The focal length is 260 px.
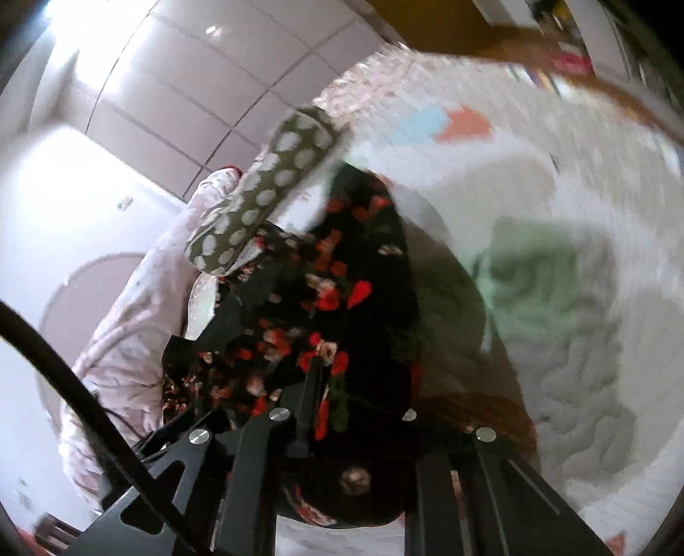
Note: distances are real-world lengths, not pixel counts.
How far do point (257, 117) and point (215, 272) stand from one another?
5.545 ft

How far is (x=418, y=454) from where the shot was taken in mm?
63

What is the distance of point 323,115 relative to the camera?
1.341ft

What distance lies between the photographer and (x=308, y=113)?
1.279ft

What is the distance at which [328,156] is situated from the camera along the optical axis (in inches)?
17.41

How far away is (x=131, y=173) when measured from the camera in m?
1.62

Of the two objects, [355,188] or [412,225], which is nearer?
[355,188]

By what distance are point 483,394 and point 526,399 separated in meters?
0.03

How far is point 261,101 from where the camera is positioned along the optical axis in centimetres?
148.9

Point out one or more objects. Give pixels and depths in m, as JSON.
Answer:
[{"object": "quilted bedspread", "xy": [555, 278], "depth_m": 0.112}]

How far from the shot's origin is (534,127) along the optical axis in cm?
15.2

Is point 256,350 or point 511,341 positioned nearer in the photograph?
point 511,341

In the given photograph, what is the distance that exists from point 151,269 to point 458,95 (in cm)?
82.1

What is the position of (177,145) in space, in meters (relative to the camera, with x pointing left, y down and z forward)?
(1.318, -1.227, 1.614)

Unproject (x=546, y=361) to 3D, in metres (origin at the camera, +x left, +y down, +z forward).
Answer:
(-0.109, 0.035, 0.102)

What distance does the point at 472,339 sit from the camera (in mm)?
140

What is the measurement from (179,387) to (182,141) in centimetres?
211.8

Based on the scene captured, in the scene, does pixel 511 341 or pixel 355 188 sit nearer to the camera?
pixel 511 341
